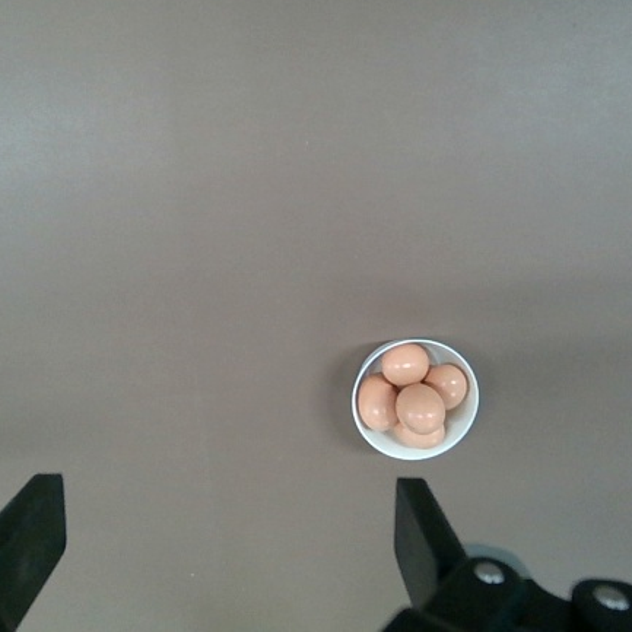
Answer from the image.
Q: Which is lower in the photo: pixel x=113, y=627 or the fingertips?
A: Pixel x=113, y=627
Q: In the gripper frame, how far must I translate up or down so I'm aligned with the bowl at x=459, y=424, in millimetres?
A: Down by 114 millimetres
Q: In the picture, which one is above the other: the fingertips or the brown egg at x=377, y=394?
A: The brown egg at x=377, y=394
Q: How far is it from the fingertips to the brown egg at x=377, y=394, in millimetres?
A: Roughly 376 millimetres
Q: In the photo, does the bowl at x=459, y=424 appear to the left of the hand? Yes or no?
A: No
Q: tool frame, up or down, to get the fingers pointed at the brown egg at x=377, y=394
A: Down
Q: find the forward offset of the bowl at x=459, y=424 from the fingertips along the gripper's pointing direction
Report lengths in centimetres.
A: Roughly 35.5 centimetres
